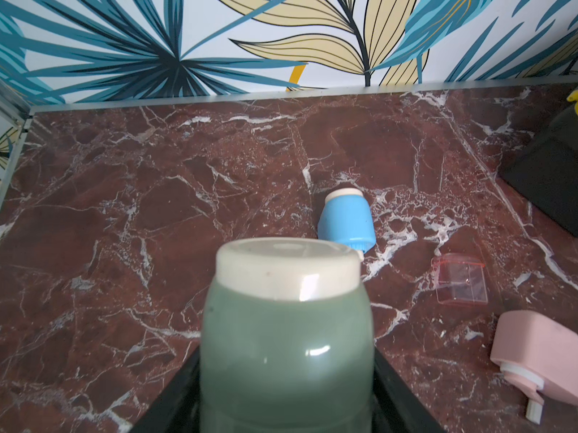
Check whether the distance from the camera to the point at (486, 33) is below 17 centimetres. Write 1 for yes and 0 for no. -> 0
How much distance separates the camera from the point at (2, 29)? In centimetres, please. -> 33.9 centimetres.
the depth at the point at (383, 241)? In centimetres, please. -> 36.1 centimetres.
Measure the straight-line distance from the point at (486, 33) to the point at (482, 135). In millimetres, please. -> 169 millimetres.
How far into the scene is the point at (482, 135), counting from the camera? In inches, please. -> 17.4 inches.
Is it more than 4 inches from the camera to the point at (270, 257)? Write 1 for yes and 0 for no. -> 0
